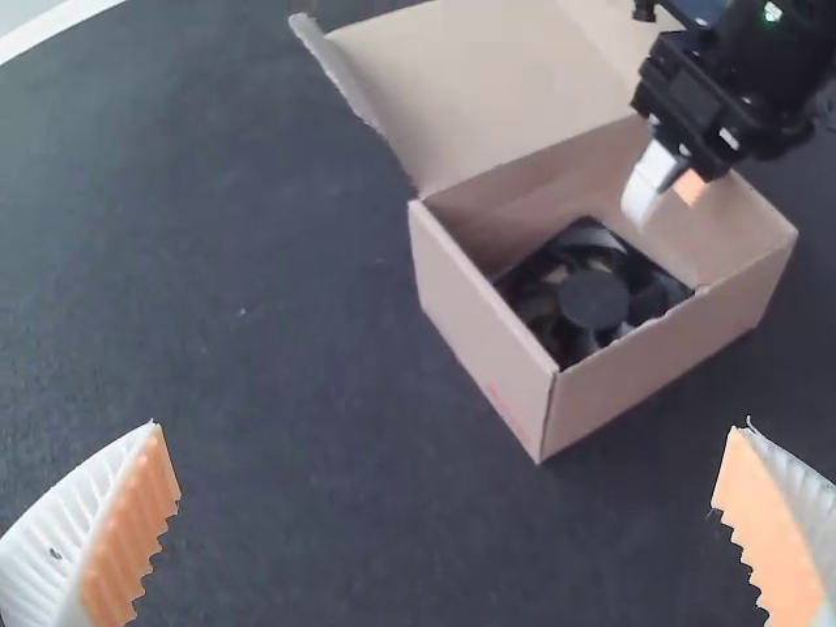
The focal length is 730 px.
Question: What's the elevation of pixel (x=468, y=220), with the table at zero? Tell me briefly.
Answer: Its height is 0.058 m.

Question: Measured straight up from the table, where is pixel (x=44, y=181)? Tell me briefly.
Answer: Its height is 0.000 m.

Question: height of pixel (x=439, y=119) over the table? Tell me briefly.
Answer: Its height is 0.105 m.

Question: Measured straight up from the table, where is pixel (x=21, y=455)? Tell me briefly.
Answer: It's 0.000 m up.

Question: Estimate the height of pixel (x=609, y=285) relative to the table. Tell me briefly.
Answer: It's 0.031 m up.

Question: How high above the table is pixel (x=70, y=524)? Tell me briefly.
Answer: Its height is 0.256 m.

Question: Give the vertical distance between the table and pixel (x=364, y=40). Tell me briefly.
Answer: Its height is 0.129 m.

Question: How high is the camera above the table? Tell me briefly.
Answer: The camera is at 0.349 m.

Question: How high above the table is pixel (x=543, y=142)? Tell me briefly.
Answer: It's 0.092 m up.

